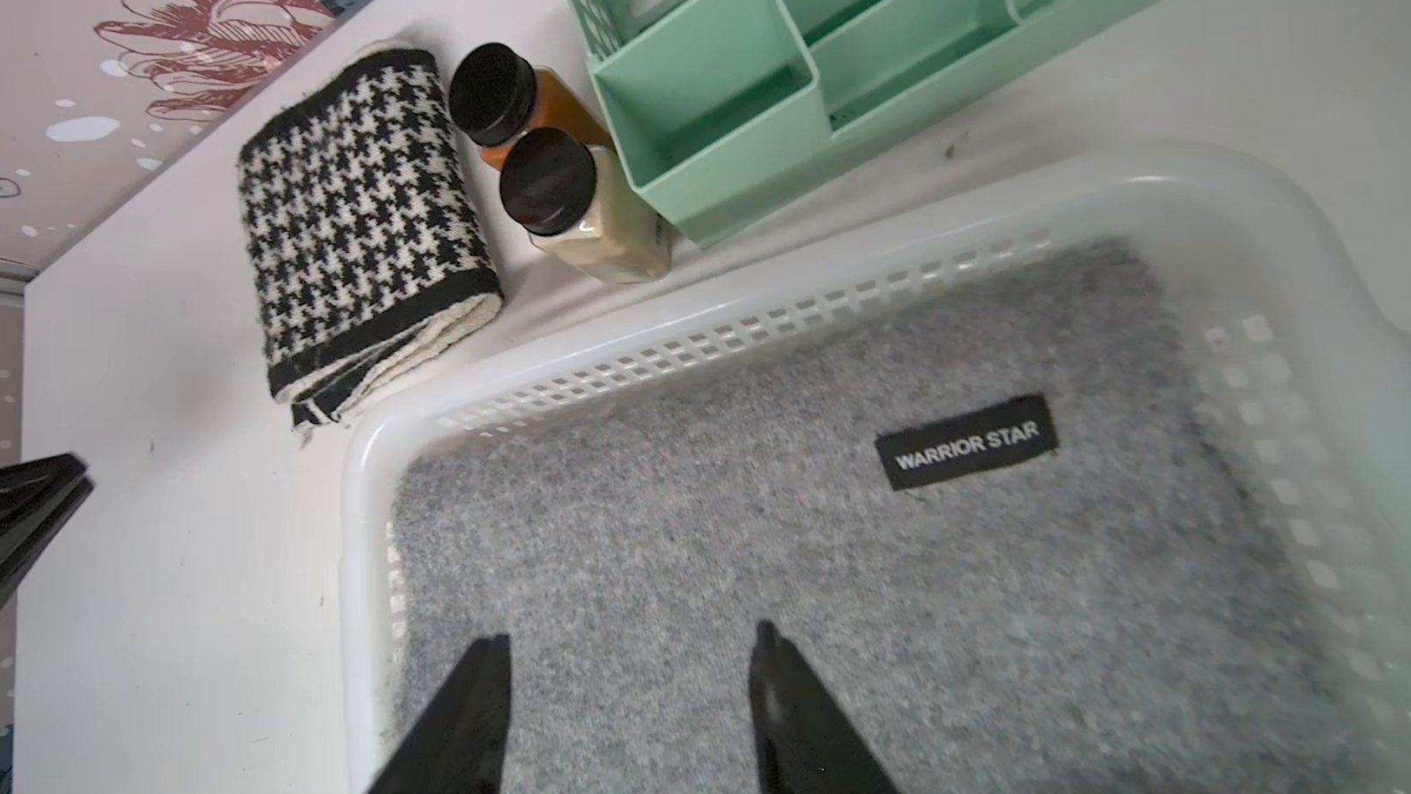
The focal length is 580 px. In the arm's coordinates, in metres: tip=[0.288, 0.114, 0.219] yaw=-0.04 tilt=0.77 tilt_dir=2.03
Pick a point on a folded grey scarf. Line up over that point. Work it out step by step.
Folded grey scarf: pixel (781, 539)
Spot straight below the gripper: (776, 556)
Gap right in the image ≈ 0.002 m
Gap up in the image ≈ 0.006 m
Image right, in the arm's axes = (cos(yaw), sin(yaw)) = (cos(-0.04), sin(-0.04)) = (0.999, -0.040)
Image up, in the arm's axes = (-sin(yaw), cos(yaw)) = (0.040, 0.999)
Move = gap right × image right + gap up × image up = 0.002 × (0.999, -0.040) + 0.006 × (0.040, 0.999) = (0.002, 0.006) m
New position = tip + move = (0.288, 0.114) + (0.002, 0.006) = (0.290, 0.120) m
Distance to move = √(0.002² + 0.006²) = 0.006 m
Lined up to begin with (within 0.02 m)? 0.006 < 0.02, so yes
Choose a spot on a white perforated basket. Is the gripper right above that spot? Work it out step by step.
White perforated basket: pixel (366, 539)
Spot straight below the gripper: (776, 556)
Gap right in the image ≈ -0.178 m
Gap up in the image ≈ -0.002 m
Image right, in the arm's axes = (cos(yaw), sin(yaw)) = (cos(-0.04), sin(-0.04)) = (0.999, -0.040)
Image up, in the arm's axes = (-sin(yaw), cos(yaw)) = (0.040, 0.999)
Move = gap right × image right + gap up × image up = -0.178 × (0.999, -0.040) + (-0.002) × (0.040, 0.999) = (-0.178, 0.005) m
New position = tip + move = (0.288, 0.114) + (-0.178, 0.005) = (0.110, 0.119) m
Distance to move = √((-0.178)² + 0.005²) = 0.178 m
Lined up (within 0.02 m)? 0.178 ≥ 0.02, so no
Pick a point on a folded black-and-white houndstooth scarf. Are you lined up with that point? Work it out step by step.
Folded black-and-white houndstooth scarf: pixel (366, 215)
Spot straight below the gripper: (776, 556)
Gap right in the image ≈ -0.259 m
Gap up in the image ≈ 0.176 m
Image right, in the arm's axes = (cos(yaw), sin(yaw)) = (cos(-0.04), sin(-0.04)) = (0.999, -0.040)
Image up, in the arm's axes = (-sin(yaw), cos(yaw)) = (0.040, 0.999)
Move = gap right × image right + gap up × image up = -0.259 × (0.999, -0.040) + 0.176 × (0.040, 0.999) = (-0.252, 0.186) m
New position = tip + move = (0.288, 0.114) + (-0.252, 0.186) = (0.036, 0.300) m
Distance to move = √((-0.252)² + 0.186²) = 0.313 m
Lined up (within 0.02 m)? 0.313 ≥ 0.02, so no
